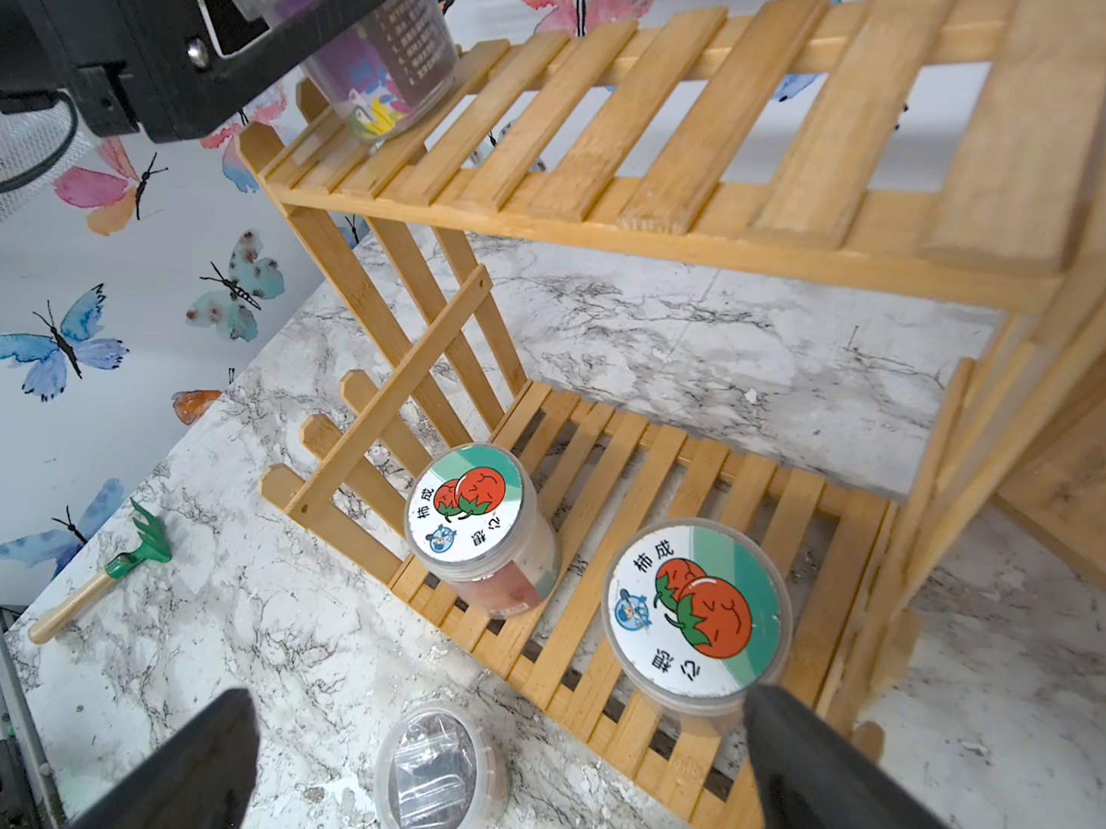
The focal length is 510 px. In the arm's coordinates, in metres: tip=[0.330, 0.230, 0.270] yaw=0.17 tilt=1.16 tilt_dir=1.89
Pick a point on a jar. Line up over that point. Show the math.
Jar: pixel (482, 536)
Going straight down, the gripper lands at: (645, 820)
Gap right in the image ~ -0.060 m
Gap up in the image ~ 0.122 m
Image right, in the arm's axes = (cos(yaw), sin(yaw)) = (cos(0.17), sin(0.17)) = (0.986, 0.169)
Image up, in the arm's axes = (-sin(yaw), cos(yaw)) = (-0.169, 0.986)
Move = gap right * image right + gap up * image up = -0.060 * (0.986, 0.169) + 0.122 * (-0.169, 0.986) = (-0.080, 0.110) m
New position = tip + move = (0.330, 0.230) + (-0.080, 0.110) = (0.250, 0.340) m
Length of the move = sqrt((-0.080)**2 + 0.110**2) = 0.136 m
Lined up before the move (within 0.02 m)? 0.136 >= 0.02, so no
